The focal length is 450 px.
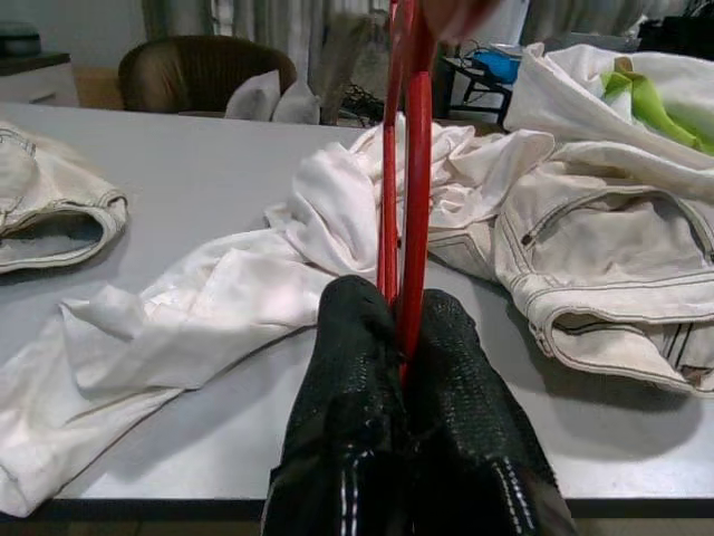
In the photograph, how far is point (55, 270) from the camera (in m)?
0.332

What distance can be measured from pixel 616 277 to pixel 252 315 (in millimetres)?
231

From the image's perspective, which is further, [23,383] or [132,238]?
[132,238]

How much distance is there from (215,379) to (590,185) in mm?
280

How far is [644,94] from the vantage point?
412 mm

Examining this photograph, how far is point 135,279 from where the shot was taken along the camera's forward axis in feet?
1.089

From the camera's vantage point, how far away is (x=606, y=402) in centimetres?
26.4

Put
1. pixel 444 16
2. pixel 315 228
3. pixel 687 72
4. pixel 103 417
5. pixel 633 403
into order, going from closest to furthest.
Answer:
pixel 444 16 < pixel 103 417 < pixel 633 403 < pixel 315 228 < pixel 687 72

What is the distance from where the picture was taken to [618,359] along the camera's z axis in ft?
0.789

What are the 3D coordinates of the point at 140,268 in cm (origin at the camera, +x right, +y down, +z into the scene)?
(-16.3, 0.4, 34.6)

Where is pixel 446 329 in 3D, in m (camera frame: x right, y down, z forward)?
(0.015, 0.011, 0.074)

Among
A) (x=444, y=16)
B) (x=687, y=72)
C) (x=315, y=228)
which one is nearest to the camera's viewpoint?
(x=444, y=16)

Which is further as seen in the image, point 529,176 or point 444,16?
point 529,176

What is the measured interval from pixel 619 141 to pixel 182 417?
14.53 inches

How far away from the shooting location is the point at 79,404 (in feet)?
0.701

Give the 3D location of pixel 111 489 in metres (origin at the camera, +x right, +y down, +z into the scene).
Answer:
(-0.104, 0.096, 0.194)

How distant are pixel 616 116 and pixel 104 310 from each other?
1.262 feet

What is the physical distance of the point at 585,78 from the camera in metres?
0.424

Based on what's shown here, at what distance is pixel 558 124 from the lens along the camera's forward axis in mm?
402

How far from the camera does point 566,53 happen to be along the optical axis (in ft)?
1.459

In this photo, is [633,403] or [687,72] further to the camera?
[687,72]

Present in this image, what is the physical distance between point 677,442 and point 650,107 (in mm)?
299

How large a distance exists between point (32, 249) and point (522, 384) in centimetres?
36.6
